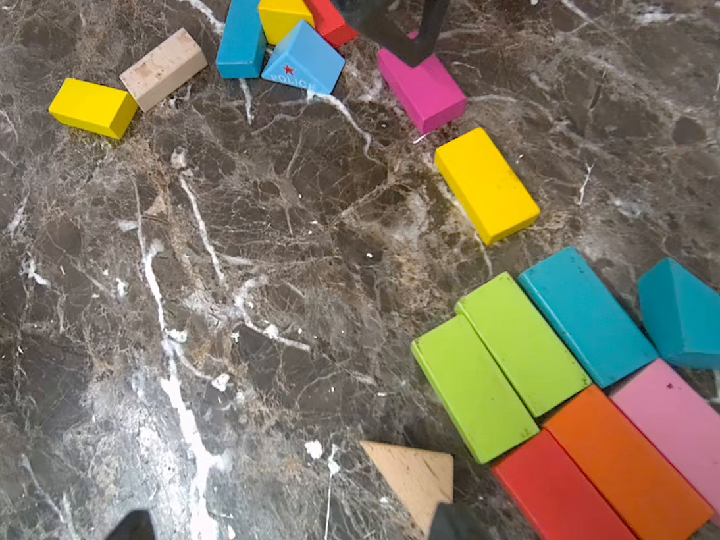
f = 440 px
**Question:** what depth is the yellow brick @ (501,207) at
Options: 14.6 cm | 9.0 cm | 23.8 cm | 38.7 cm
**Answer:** 23.8 cm

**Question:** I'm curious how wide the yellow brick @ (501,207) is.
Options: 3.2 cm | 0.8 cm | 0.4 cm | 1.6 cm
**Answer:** 3.2 cm

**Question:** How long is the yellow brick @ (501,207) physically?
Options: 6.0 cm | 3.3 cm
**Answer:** 6.0 cm

